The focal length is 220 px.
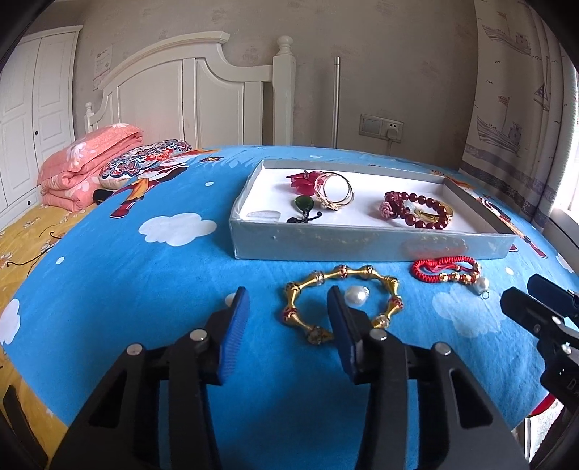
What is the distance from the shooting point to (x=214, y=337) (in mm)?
76

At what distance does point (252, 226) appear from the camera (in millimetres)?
148

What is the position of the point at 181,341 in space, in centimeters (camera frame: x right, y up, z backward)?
(-4.0, -3.8, -7.0)

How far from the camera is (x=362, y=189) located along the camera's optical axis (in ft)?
0.917

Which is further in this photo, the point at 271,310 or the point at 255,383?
the point at 271,310

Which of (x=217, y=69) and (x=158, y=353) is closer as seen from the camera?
(x=158, y=353)

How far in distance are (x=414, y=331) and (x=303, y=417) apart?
82 mm

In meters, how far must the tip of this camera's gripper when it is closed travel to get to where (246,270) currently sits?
0.041

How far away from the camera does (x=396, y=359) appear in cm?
6.1

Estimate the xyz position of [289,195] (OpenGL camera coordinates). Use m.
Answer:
(0.001, 0.049, -0.256)

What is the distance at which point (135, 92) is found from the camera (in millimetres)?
813

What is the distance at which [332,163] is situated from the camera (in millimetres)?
291

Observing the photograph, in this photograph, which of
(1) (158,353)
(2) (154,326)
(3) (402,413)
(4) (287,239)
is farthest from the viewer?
(4) (287,239)

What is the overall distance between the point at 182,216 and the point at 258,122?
74.1cm

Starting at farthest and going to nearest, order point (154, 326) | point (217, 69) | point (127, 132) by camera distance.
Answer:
point (127, 132) > point (217, 69) > point (154, 326)

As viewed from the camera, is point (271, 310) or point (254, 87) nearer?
point (271, 310)

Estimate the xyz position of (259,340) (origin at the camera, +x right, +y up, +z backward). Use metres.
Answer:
(-0.016, -0.055, -0.110)

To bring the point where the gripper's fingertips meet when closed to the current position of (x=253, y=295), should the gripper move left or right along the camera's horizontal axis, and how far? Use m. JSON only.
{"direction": "left", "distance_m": 0.022}

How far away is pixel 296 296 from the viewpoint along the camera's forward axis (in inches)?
5.22

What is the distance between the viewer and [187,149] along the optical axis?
2.305ft

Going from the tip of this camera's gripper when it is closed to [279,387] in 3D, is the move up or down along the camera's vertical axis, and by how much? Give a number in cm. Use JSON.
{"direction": "down", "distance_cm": 3.5}

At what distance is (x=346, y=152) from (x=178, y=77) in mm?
890

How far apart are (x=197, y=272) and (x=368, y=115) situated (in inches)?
33.88

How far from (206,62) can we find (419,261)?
105.9 centimetres

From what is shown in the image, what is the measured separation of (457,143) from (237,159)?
0.886 m

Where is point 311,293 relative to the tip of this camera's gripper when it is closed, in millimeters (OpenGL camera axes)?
(15, -1, -9)

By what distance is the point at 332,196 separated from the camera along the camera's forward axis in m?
0.258
